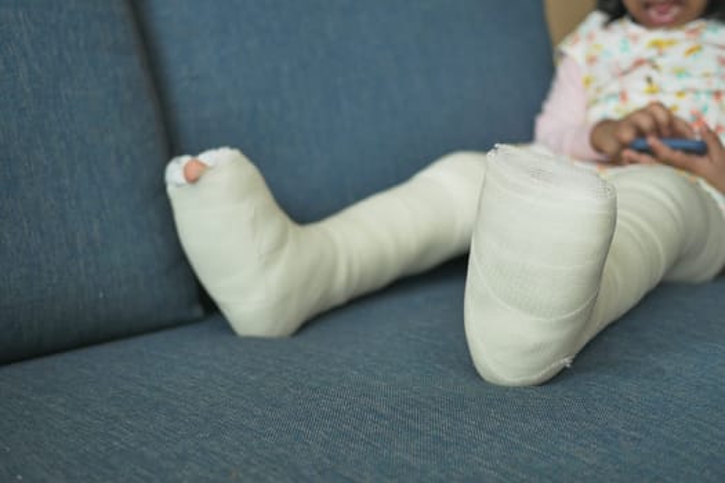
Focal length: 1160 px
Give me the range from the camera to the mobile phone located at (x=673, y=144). 1.68 m.
